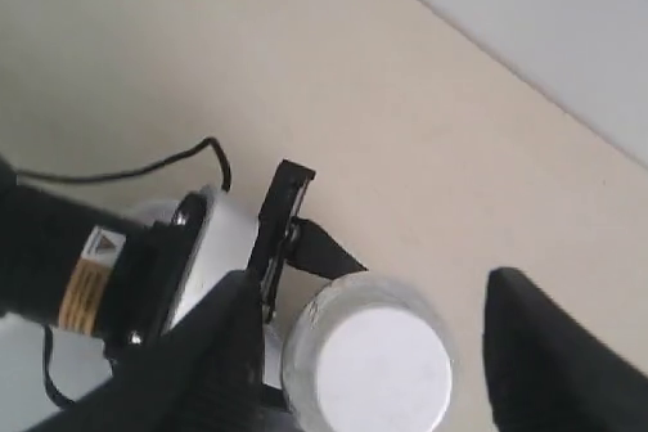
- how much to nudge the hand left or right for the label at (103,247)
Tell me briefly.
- About 5 inches left.
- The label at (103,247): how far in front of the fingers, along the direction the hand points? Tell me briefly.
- Still 6 inches.
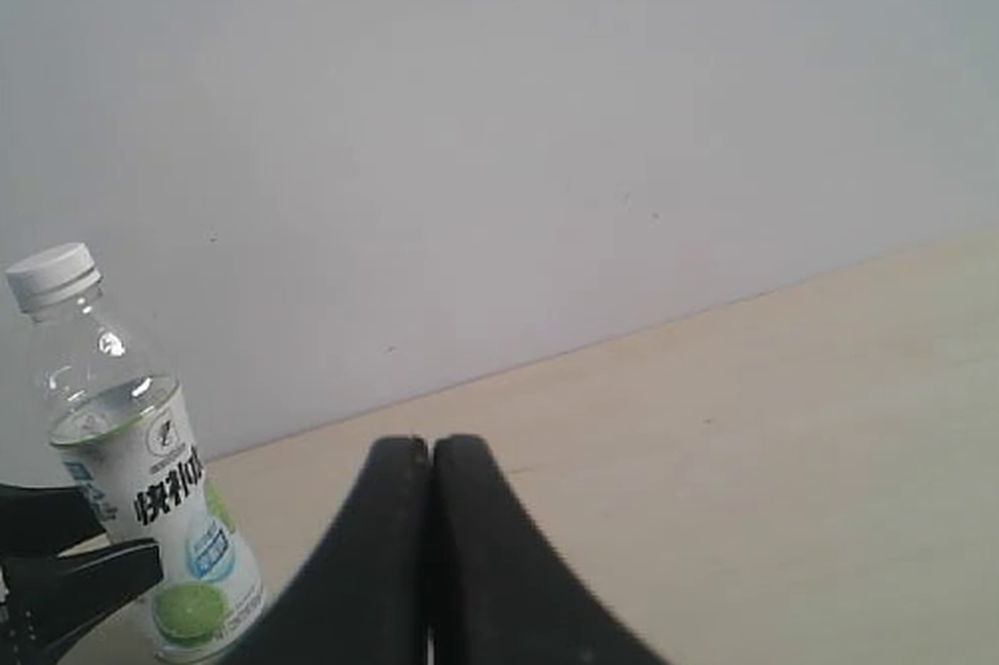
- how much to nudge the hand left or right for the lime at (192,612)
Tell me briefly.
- About 4 inches left.
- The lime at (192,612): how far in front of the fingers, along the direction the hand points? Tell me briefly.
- Still 11 inches.
